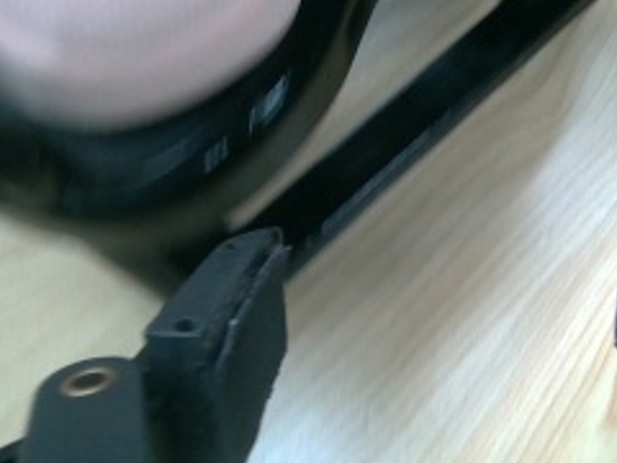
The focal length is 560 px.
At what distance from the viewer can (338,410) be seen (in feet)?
0.692

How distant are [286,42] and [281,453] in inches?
5.69

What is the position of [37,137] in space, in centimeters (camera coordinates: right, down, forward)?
(-6.0, -2.1, 13.5)

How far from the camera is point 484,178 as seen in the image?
23.8 centimetres

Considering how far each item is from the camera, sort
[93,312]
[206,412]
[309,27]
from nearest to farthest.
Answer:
[206,412] < [309,27] < [93,312]

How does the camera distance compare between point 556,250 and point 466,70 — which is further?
point 466,70

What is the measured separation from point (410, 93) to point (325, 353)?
12.2cm

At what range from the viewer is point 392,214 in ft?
0.790

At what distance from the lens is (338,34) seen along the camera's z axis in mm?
156

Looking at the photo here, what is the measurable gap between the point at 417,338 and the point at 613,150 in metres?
0.122

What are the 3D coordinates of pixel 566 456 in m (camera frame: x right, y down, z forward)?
(0.091, 0.080, 0.185)

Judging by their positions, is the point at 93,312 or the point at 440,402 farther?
the point at 93,312

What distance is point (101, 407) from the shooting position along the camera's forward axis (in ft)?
0.215

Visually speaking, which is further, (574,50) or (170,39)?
(574,50)

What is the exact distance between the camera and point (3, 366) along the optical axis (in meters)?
0.249

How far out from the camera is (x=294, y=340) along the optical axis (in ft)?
0.742

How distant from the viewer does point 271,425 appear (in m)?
0.214

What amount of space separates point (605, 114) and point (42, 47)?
22.2 cm

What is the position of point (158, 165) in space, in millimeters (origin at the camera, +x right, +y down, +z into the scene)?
(-35, -16, 141)

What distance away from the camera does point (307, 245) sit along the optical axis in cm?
23.3

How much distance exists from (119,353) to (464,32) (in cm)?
21.9

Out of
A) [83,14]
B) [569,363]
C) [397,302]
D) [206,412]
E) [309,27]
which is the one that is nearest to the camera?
[206,412]

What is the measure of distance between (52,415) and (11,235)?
23.9cm
